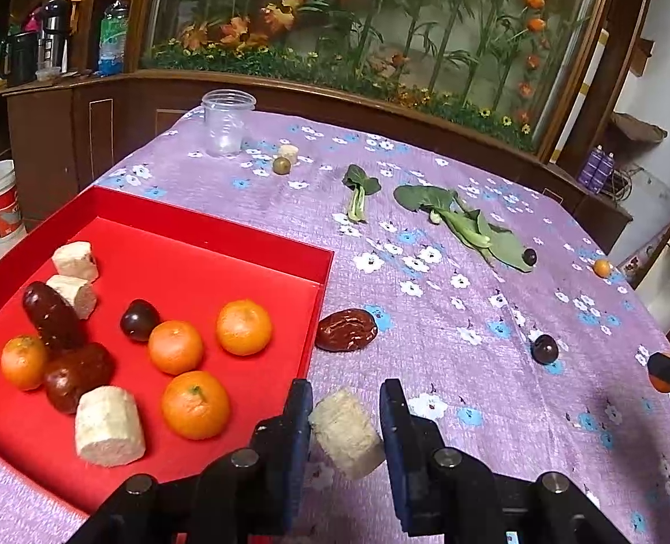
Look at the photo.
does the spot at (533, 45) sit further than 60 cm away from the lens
Yes

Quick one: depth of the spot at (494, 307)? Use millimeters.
329 mm

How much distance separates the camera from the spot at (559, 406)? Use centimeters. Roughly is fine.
25 cm

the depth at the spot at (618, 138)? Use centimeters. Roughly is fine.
127 cm

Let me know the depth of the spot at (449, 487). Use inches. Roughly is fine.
3 in

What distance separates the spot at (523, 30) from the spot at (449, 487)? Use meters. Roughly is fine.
1.69 m

